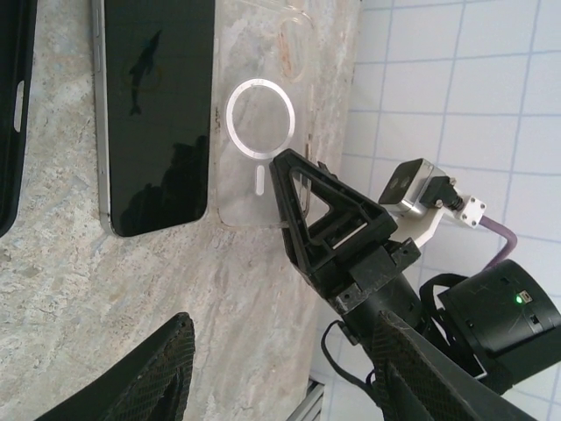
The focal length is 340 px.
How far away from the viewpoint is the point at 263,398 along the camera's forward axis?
36.2cm

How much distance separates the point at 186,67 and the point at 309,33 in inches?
7.22

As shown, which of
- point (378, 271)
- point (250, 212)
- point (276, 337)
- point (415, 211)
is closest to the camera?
point (378, 271)

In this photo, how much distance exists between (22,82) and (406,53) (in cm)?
48.1

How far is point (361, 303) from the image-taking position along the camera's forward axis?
8.96 inches

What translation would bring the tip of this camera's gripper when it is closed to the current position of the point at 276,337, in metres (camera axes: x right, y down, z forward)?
(-0.005, 0.101, 0.273)

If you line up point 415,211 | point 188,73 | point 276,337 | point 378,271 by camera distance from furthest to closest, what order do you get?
point 276,337 > point 415,211 > point 378,271 > point 188,73

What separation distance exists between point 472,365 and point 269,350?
0.637 feet

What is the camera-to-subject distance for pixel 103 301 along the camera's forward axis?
177 mm

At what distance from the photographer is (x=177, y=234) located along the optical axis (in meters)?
0.216

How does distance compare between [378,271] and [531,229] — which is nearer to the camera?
[378,271]

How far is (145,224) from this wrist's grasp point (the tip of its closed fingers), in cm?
11.7

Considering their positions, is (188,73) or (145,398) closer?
(145,398)

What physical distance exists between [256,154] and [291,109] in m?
0.068

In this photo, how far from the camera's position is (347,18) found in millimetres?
400

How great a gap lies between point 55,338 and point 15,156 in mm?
85

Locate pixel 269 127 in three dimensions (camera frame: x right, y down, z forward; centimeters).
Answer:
(-0.8, -7.1, 29.0)

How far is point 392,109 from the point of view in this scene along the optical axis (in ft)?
1.612

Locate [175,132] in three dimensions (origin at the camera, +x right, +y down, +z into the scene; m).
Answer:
(-0.057, -0.044, 0.189)

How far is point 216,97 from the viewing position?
22.7 centimetres

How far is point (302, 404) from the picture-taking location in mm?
491

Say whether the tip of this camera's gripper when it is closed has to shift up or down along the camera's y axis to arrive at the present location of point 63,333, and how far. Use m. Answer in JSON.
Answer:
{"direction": "down", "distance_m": 0.025}

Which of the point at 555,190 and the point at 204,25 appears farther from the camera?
the point at 555,190

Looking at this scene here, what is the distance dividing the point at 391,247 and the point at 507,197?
30.5 centimetres

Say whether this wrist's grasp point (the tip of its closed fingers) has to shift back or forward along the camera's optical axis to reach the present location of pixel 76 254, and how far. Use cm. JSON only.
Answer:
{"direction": "forward", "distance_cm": 6.5}

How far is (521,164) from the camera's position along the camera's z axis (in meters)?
0.421

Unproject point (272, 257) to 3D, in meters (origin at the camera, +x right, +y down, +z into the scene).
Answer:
(-0.007, 0.043, 0.330)
